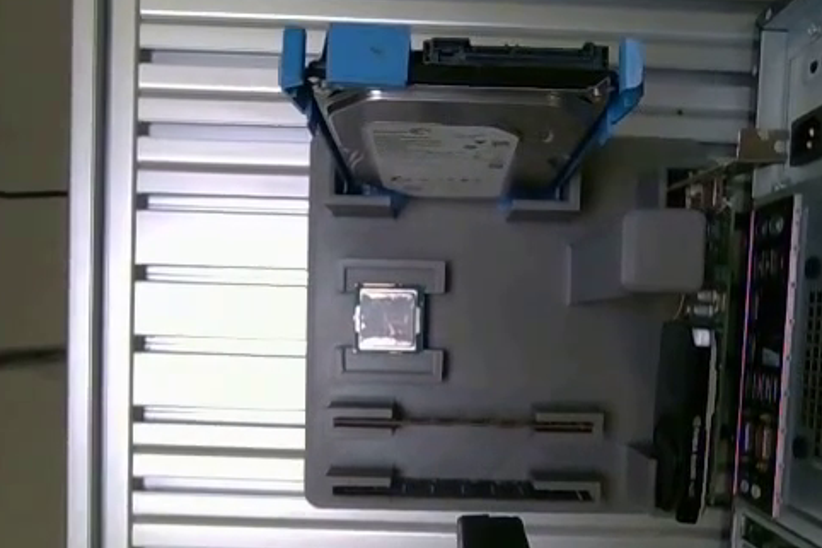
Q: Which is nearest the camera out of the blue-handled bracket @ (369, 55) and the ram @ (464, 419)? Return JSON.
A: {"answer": "blue-handled bracket"}
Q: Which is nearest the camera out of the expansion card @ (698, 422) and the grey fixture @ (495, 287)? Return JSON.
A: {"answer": "expansion card"}
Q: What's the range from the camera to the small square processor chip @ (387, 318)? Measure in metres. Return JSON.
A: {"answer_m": 0.355}
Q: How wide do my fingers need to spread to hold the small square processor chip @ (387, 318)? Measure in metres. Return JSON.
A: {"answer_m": 0.036}
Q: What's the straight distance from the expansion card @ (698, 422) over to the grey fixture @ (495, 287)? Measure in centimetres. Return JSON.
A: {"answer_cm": 12.7}
